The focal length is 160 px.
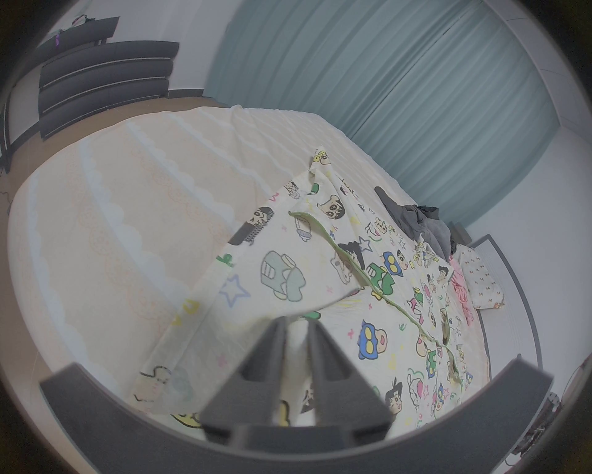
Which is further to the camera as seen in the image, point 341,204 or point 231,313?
point 341,204

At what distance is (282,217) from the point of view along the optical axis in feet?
0.60

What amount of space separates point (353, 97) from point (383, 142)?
467 millimetres

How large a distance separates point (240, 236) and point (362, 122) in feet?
5.08

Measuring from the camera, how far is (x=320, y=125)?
75.3 centimetres

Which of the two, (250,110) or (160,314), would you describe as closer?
(160,314)

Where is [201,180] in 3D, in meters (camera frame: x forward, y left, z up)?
(0.152, 0.101, 0.061)

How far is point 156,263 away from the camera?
0.290 feet

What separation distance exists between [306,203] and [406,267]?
0.26 m

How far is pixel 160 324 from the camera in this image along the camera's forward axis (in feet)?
0.23

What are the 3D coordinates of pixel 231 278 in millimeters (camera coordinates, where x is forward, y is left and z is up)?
(114, 48, -32)

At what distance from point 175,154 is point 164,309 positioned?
0.571ft

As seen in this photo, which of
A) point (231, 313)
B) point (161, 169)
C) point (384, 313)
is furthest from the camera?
point (384, 313)

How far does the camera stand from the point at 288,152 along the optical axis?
0.30m

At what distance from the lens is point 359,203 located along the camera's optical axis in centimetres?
33.9

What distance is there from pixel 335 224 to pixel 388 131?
1481 millimetres

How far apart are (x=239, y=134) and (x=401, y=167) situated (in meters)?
1.56

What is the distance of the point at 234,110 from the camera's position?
12.55 inches

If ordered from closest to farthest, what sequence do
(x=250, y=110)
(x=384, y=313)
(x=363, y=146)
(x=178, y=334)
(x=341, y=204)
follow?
1. (x=178, y=334)
2. (x=384, y=313)
3. (x=341, y=204)
4. (x=250, y=110)
5. (x=363, y=146)

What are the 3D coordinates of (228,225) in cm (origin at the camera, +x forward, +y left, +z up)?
(13.9, 6.1, 1.0)

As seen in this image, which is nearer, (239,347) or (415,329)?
(239,347)

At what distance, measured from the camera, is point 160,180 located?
0.12 metres

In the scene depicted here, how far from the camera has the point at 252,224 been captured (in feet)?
0.50
